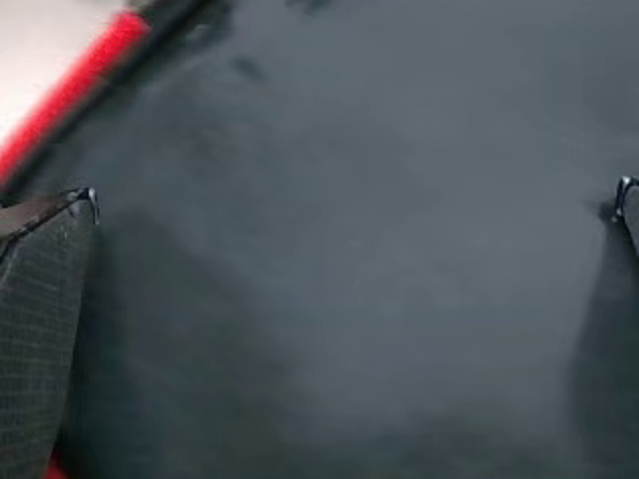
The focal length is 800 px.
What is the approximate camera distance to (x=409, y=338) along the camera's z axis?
0.10 metres

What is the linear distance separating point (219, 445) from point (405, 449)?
0.02 m

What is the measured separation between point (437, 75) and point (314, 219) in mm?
28

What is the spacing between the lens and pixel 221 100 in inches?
4.36

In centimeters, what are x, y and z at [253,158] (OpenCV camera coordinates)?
(-0.9, -1.1, 10.7)

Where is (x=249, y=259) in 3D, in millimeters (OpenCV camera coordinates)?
(-9, 2, 101)

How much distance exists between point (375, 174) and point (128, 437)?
45mm

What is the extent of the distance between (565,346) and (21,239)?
0.06 meters

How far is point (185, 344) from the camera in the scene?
9.7cm

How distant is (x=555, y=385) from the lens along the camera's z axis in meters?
0.10

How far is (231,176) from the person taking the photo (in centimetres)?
10.6

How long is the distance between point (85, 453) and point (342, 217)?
4.2cm

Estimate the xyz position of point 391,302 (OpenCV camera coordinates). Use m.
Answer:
(0.009, 0.007, 0.099)

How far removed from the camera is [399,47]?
113 mm

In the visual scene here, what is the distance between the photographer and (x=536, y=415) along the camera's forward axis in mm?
95

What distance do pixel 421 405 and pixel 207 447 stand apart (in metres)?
0.03

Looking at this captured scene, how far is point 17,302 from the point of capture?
74mm

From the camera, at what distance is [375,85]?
0.364ft
